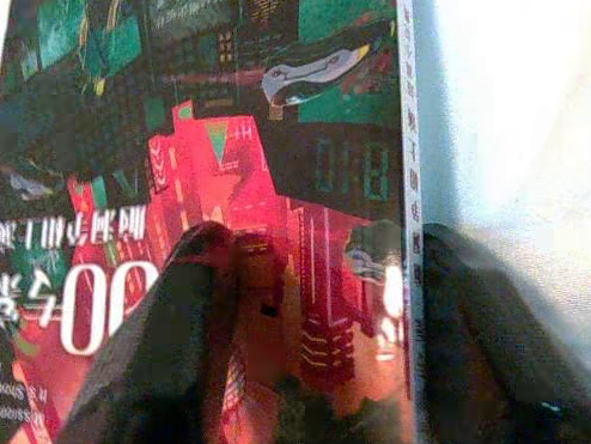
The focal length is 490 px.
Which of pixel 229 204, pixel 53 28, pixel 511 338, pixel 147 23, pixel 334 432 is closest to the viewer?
pixel 511 338

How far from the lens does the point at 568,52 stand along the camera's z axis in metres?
0.091

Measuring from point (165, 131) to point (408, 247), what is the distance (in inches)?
2.85

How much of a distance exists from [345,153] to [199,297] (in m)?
0.040

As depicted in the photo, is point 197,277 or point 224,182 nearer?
point 197,277

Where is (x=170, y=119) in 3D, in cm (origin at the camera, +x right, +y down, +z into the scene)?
(-3.3, -2.7, 12.4)

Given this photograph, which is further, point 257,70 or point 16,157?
point 16,157

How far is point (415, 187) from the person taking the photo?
0.300 ft

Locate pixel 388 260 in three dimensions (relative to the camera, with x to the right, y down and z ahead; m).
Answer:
(0.016, 0.007, 0.086)

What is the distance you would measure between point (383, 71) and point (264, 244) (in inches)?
1.66

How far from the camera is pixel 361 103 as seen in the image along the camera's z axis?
0.305ft

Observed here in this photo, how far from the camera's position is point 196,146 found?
0.389 ft

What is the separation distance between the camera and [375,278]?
0.087m

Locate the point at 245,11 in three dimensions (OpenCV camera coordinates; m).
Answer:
(-0.012, -0.050, 0.112)

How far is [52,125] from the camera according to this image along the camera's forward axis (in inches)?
5.99

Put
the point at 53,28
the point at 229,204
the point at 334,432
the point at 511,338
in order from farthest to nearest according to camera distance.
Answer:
the point at 53,28, the point at 229,204, the point at 334,432, the point at 511,338

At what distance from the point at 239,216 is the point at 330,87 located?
0.034 metres

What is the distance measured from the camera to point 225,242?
98 millimetres

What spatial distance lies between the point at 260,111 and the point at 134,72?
4.9cm

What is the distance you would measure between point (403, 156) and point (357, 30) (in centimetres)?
2.8

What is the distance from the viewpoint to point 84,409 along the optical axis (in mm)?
63

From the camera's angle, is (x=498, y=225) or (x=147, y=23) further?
(x=147, y=23)

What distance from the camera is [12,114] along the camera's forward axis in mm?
165
